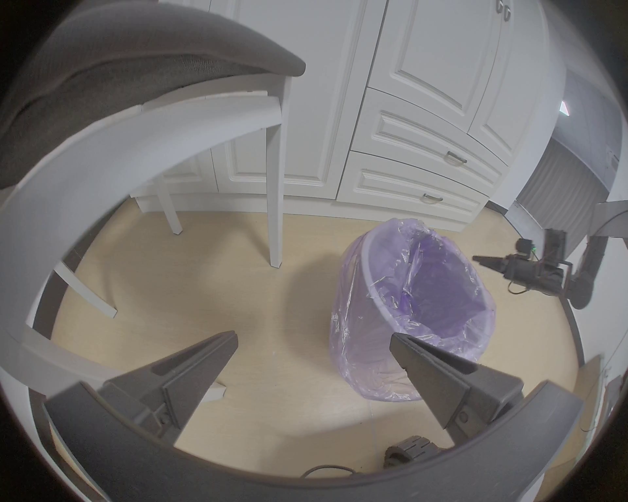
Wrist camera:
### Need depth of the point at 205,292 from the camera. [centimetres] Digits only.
37.6

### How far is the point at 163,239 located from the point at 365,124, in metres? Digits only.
0.714

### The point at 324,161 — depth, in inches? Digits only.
18.5

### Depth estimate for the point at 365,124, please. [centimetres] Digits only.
38.7

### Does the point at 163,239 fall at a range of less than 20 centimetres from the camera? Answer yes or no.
no

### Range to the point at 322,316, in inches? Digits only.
15.4

